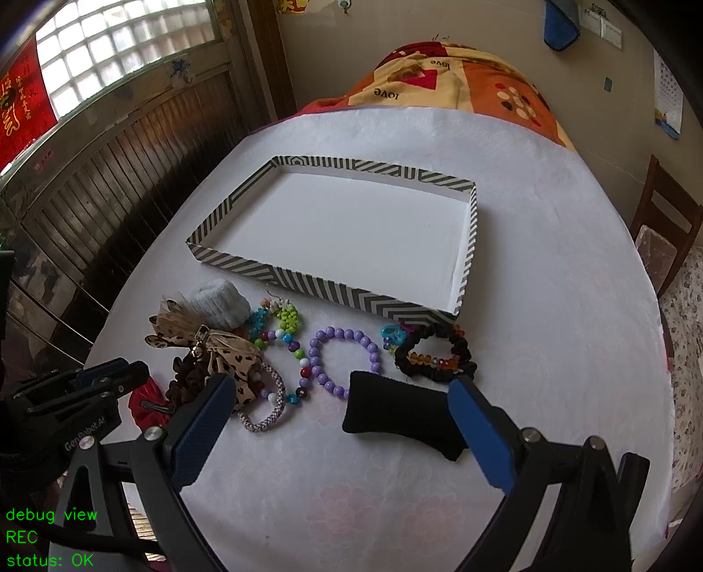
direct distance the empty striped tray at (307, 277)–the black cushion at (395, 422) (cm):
15
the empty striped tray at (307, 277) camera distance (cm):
25
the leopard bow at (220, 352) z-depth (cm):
22
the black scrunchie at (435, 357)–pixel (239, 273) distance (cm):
24
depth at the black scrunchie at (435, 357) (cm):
22
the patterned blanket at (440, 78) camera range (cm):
42
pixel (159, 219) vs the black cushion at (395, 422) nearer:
black cushion at (395, 422)
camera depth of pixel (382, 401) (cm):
19
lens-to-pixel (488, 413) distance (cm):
8
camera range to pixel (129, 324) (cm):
30
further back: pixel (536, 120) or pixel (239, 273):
pixel (536, 120)
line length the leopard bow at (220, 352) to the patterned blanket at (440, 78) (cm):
67
